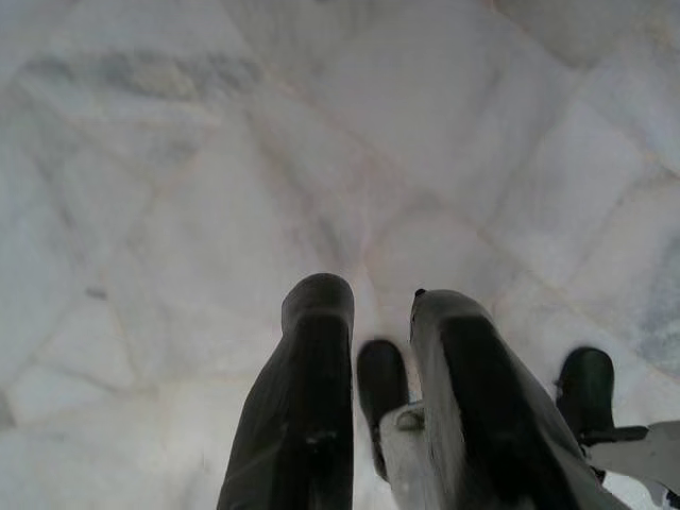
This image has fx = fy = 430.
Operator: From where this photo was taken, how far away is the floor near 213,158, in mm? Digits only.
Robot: 661
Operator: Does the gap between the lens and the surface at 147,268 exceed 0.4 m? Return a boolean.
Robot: True
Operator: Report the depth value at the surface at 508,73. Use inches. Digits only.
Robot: 25.7
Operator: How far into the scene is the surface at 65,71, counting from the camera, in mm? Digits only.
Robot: 687
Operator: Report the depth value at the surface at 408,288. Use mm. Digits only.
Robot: 634
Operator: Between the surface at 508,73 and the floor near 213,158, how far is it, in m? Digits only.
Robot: 0.475
